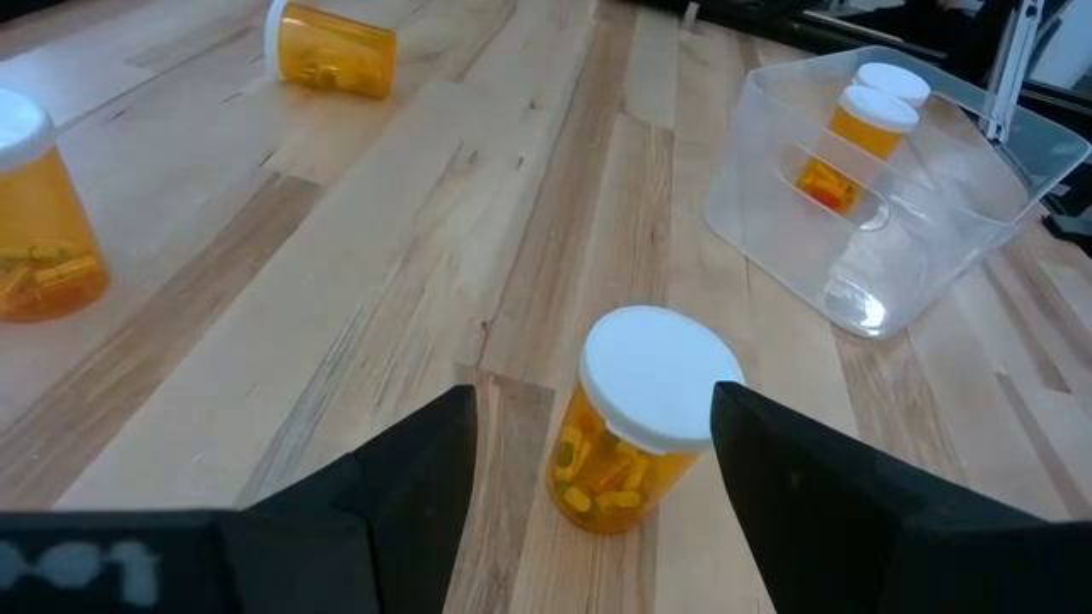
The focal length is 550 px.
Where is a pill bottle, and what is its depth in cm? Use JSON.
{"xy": [657, 359], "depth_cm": 15.5}
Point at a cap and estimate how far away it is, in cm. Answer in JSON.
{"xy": [28, 118], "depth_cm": 17.1}
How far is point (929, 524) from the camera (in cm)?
5.5
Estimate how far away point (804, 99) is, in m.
0.33
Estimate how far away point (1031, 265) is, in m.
0.38
